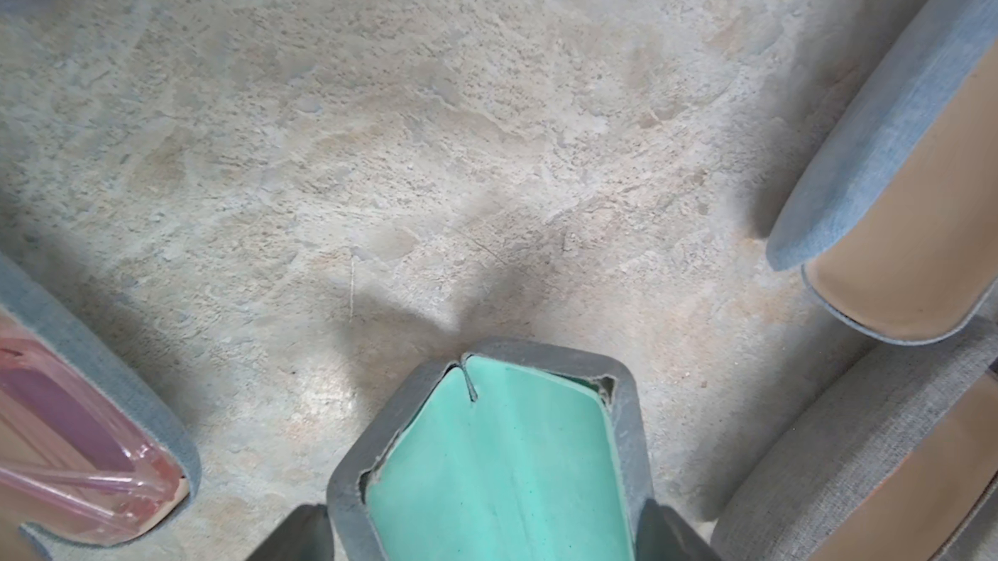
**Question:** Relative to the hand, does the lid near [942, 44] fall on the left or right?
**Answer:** right

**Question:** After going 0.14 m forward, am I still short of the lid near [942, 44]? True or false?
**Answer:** false

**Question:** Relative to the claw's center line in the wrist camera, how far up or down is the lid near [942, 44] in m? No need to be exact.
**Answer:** up 0.07 m

